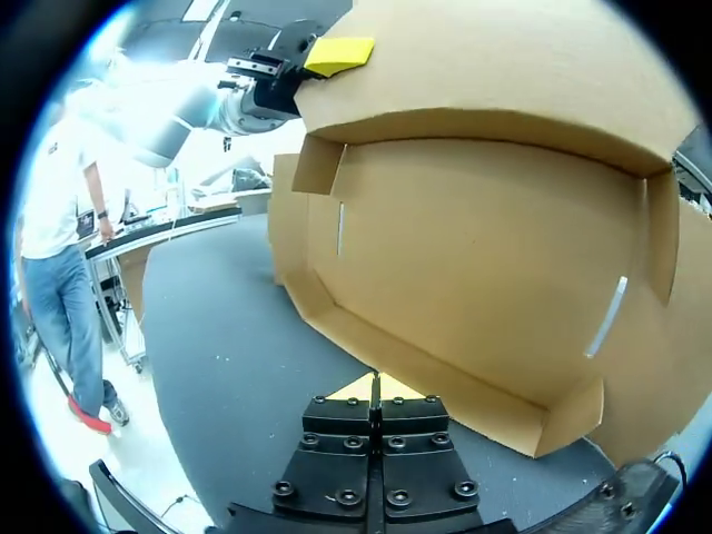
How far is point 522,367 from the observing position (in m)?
0.105

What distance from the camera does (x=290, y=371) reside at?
0.135 metres

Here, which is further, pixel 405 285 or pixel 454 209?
pixel 405 285

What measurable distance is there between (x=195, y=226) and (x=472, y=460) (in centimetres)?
130.7

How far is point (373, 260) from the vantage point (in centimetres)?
16.5

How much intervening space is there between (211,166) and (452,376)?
10.270ft

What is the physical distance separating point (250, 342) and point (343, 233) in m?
0.110

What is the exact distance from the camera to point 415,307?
0.149 metres

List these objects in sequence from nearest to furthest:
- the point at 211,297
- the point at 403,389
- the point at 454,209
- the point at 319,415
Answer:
1. the point at 319,415
2. the point at 403,389
3. the point at 454,209
4. the point at 211,297

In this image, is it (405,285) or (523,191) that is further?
(405,285)

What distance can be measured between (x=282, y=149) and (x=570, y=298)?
365.2 centimetres

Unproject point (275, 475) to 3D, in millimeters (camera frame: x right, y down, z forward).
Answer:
(-43, 85, 71)

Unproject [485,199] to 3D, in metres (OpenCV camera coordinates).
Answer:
(0.057, -0.043, 0.103)

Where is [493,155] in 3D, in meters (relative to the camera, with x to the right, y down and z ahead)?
(0.060, -0.065, 0.093)

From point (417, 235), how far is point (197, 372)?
0.169 metres

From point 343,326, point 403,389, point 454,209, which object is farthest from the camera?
point 343,326

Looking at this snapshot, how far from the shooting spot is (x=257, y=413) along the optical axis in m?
0.101

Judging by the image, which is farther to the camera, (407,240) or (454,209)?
(407,240)

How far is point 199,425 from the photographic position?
0.082 meters

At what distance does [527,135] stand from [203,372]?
0.222 m

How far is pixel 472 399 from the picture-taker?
117 mm

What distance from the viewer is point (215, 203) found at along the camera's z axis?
41.49 inches

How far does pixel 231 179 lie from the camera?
2.253 metres
